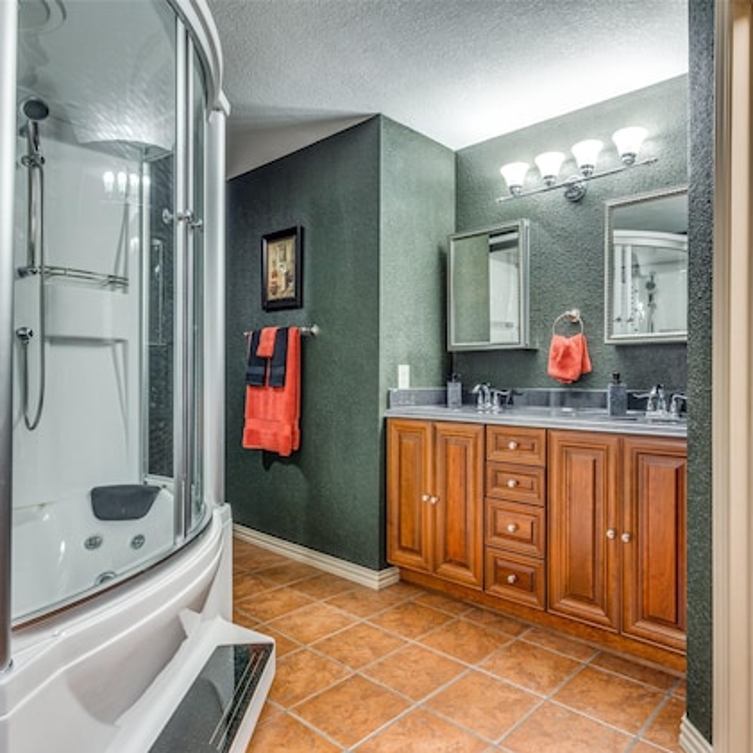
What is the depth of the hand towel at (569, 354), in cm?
264.6
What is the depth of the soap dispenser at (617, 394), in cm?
245.9
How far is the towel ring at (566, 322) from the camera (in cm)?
270.7
